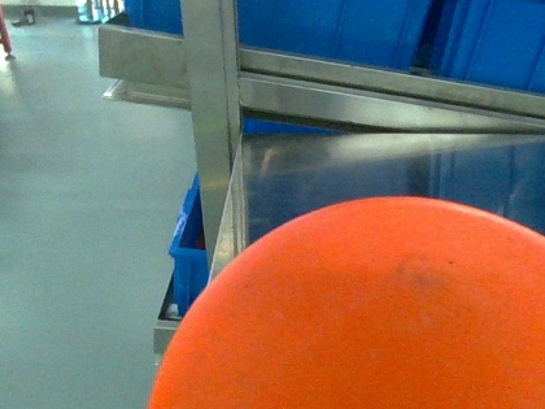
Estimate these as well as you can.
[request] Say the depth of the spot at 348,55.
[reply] Roughly 0.818 m
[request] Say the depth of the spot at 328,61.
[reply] Roughly 0.741 m
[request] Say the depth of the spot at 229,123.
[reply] Roughly 0.724 m
